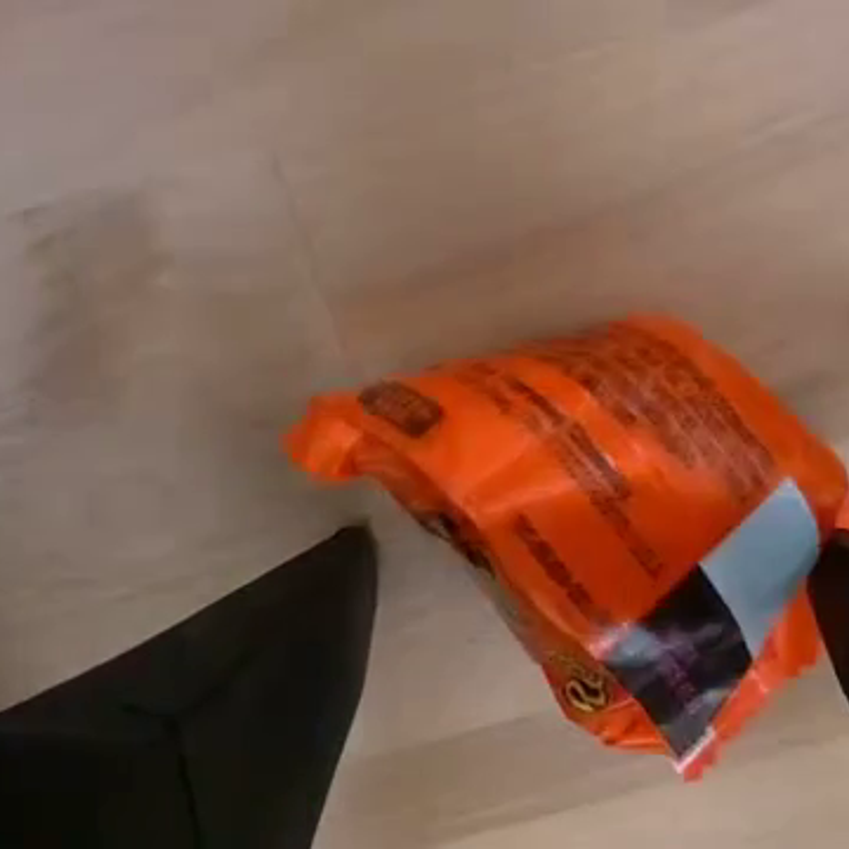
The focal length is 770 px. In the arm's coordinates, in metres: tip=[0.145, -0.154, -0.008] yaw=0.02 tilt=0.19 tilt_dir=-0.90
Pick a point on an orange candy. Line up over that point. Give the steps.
Orange candy: pixel (583, 531)
Spot straight below the gripper: (591, 566)
Gap right in the picture ≈ -0.006 m
Gap up in the picture ≈ 0.021 m
Picture right, in the arm's axes = (cos(yaw), sin(yaw)) = (cos(0.02), sin(0.02)) = (1.000, 0.020)
Picture up, in the arm's axes = (-sin(yaw), cos(yaw)) = (-0.020, 1.000)
Move = gap right * picture right + gap up * picture up = -0.006 * (1.000, 0.020) + 0.021 * (-0.020, 1.000) = (-0.006, 0.021) m
New position = tip + move = (0.145, -0.154) + (-0.006, 0.021) = (0.139, -0.133) m
Length of the move = sqrt((-0.006)^2 + 0.021^2) = 0.022 m
Lined up before moving (within 0.02 m)? 0.022 >= 0.02, so no
